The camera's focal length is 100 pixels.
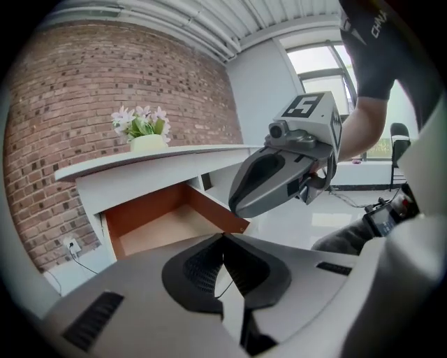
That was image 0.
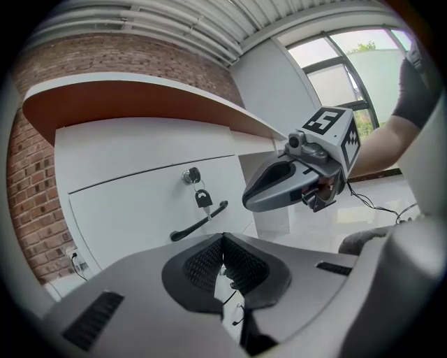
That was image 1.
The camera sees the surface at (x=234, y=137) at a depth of thirty-one centimetres.
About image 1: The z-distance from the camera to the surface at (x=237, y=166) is twenty-seven centimetres.
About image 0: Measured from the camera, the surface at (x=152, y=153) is nineteen centimetres away.
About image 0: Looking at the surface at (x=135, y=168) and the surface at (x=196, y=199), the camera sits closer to the surface at (x=135, y=168).
